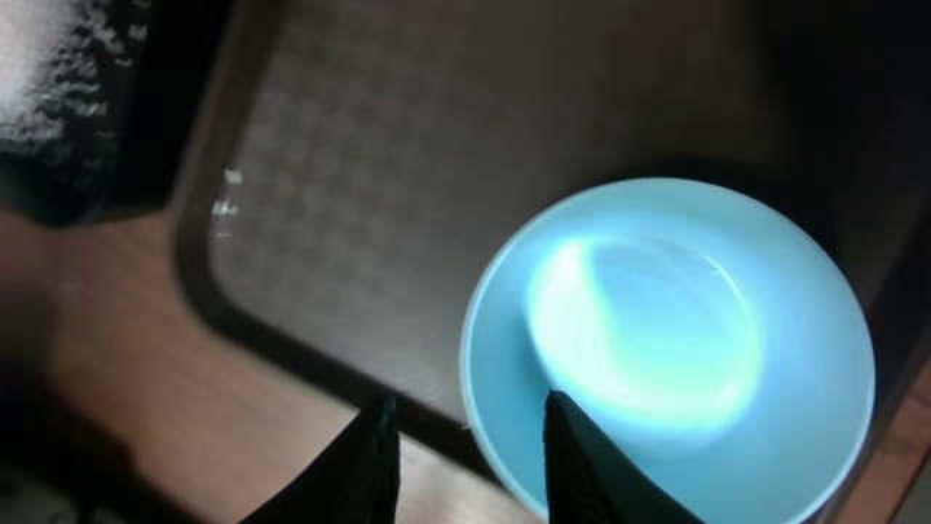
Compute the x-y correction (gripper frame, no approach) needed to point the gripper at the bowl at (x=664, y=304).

right by 8.0 centimeters / down by 2.3 centimeters

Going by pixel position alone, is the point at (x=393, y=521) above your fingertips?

no

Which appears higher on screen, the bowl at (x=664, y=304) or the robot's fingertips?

the bowl at (x=664, y=304)

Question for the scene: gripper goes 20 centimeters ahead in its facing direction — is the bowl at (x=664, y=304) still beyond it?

no

